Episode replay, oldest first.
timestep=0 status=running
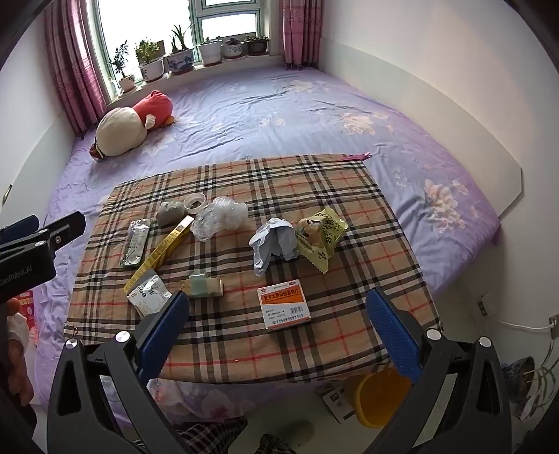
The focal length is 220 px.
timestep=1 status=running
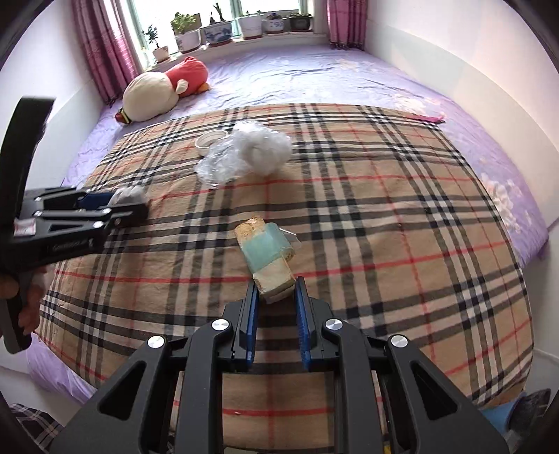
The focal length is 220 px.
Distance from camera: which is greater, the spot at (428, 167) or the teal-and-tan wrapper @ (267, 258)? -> the spot at (428, 167)
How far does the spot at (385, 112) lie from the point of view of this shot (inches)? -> 10.3 in
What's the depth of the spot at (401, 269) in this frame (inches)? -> 5.0 in
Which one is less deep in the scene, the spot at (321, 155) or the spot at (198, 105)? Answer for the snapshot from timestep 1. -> the spot at (321, 155)
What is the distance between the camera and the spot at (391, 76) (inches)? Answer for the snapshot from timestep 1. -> 36.4 in
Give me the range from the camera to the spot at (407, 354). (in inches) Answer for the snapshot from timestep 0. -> 2.5 in
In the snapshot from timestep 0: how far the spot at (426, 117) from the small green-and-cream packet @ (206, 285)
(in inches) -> 50.3 in
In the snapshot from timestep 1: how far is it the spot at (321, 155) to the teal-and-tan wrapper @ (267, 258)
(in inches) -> 5.1 in
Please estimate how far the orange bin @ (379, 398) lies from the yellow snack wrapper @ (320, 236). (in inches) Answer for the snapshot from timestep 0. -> 30.6 in
